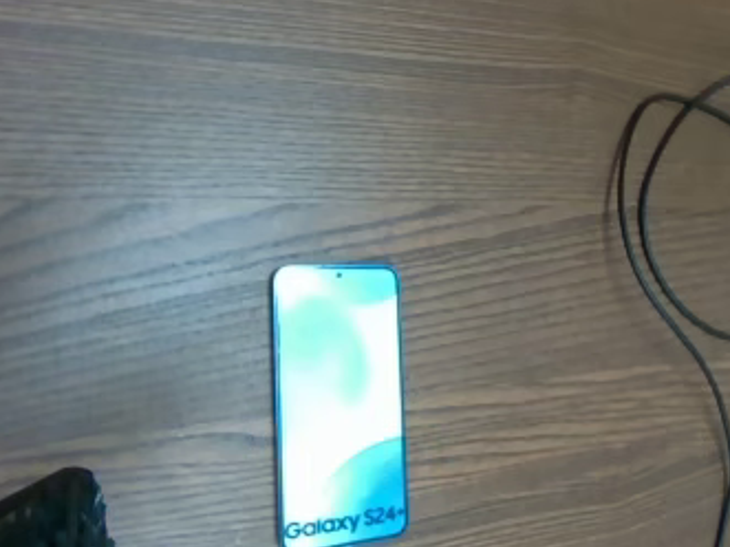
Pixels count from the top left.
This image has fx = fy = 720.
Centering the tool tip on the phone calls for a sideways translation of seven centimetres to the left.
